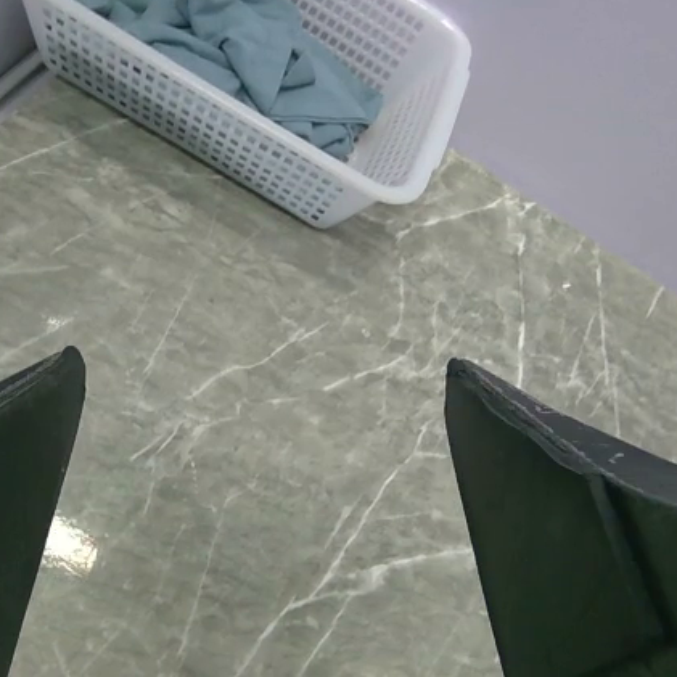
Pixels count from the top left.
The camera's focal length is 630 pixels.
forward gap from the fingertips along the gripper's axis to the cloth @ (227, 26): 41.5 centimetres
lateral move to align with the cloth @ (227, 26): left: 4.9 centimetres
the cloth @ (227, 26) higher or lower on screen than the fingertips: higher
